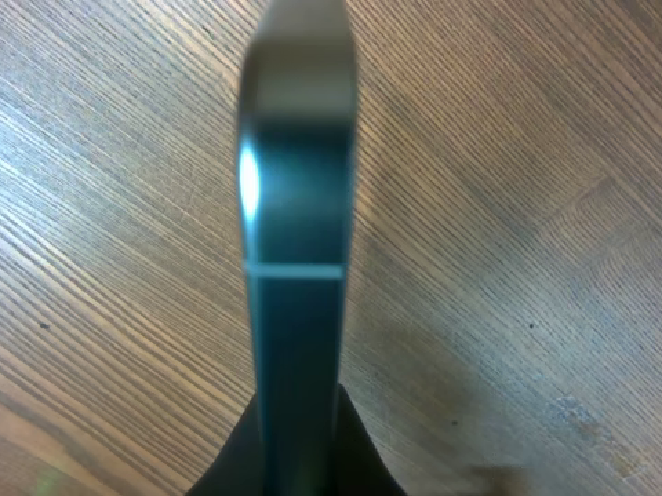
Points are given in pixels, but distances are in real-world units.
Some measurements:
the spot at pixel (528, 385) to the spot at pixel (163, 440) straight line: 233 mm
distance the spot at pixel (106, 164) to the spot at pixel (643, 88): 252 mm
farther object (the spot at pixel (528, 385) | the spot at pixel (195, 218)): The spot at pixel (528, 385)
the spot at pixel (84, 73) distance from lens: 197 mm
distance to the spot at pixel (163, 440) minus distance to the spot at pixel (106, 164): 73 mm
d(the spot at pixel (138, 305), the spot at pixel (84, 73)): 122 mm
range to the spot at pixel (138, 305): 245 mm
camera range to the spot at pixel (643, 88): 208 mm
